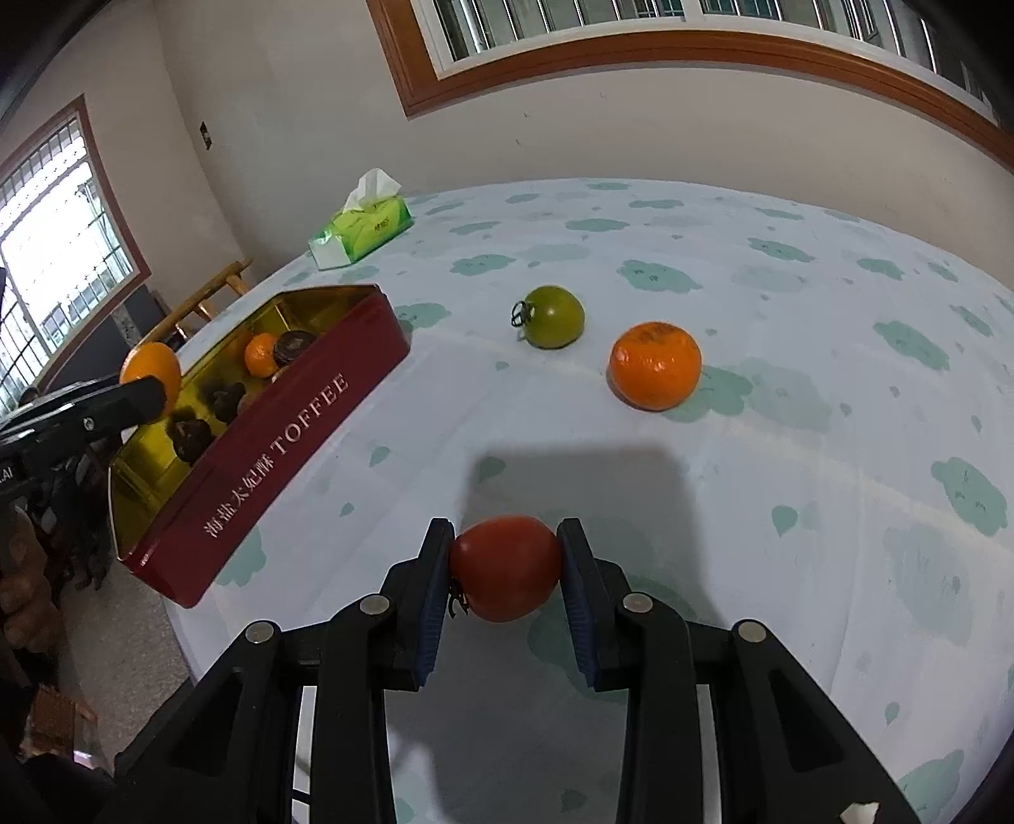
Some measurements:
Input: What width must the gripper clear to close on the green fruit at <551, 315>?
A) 6.6 cm
B) 21.6 cm
C) 3.6 cm
D) 11.9 cm
Output: C) 3.6 cm
Input: 2 cm: is the red tomato at <505, 561> wider than that?
A) Yes
B) No
Output: A) Yes
Input: Could you tell me how far apart the orange fruit at <653, 362> and the green tissue box at <350, 236> really are?
A) 16.4 cm
B) 27.5 cm
C) 46.1 cm
Output: C) 46.1 cm
Input: From the green fruit at <551, 315>, how far is the red tomato at <505, 561>?
A) 14.1 cm
B) 6.5 cm
Output: A) 14.1 cm
